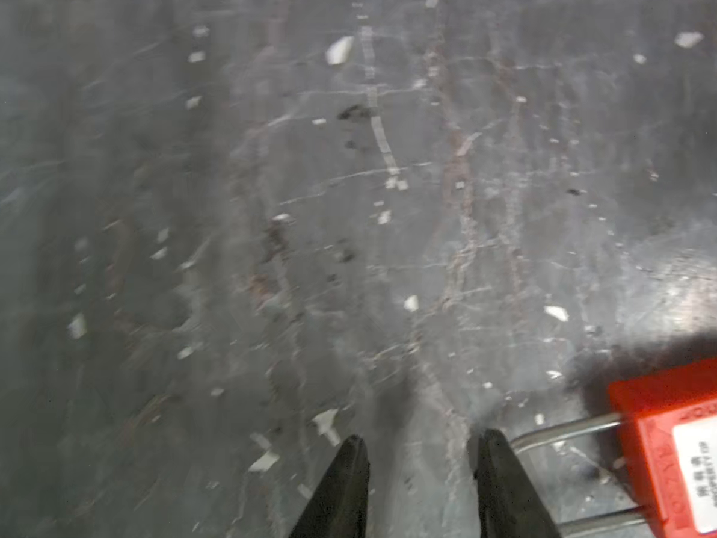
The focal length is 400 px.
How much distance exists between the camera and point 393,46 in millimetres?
120

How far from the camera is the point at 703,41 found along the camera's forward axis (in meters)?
0.099

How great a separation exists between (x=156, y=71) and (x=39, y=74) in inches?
1.60

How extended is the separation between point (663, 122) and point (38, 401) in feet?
0.720

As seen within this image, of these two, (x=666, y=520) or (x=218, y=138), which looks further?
(x=218, y=138)

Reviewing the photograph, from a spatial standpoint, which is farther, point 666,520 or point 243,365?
point 243,365

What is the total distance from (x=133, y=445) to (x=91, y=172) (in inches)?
3.38

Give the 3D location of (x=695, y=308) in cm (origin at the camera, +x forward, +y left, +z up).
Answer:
(10.9, -10.1, -1.1)

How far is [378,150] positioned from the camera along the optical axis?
4.92 inches

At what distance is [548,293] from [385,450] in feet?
0.229

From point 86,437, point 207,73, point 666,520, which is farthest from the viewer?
point 86,437

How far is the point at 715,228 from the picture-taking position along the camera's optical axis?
0.343 ft

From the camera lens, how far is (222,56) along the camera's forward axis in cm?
13.3

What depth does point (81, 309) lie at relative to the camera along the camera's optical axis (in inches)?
6.02

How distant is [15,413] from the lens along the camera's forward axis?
163mm

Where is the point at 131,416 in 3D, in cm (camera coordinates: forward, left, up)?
(15.3, 7.3, -4.5)

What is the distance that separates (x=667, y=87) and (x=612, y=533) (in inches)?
5.07

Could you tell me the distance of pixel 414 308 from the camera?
0.128 meters

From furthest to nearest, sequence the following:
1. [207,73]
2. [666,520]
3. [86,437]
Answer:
[86,437] > [207,73] > [666,520]

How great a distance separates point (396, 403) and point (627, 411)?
67mm

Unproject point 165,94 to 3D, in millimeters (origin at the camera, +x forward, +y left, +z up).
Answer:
(138, 61, 53)

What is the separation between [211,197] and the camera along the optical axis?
0.139m

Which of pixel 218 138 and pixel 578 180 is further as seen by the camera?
pixel 218 138
